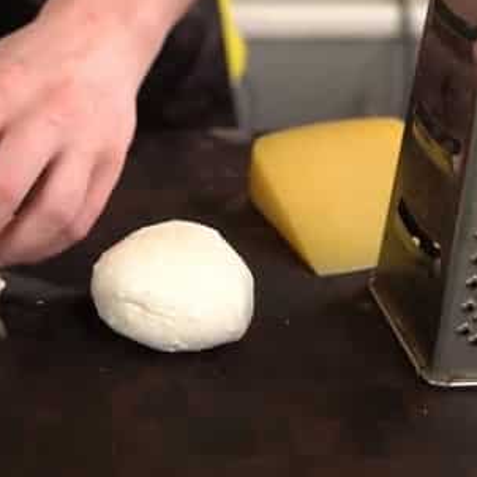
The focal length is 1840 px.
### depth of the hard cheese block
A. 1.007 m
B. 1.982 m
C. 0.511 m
A

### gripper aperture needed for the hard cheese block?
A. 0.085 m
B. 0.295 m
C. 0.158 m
A

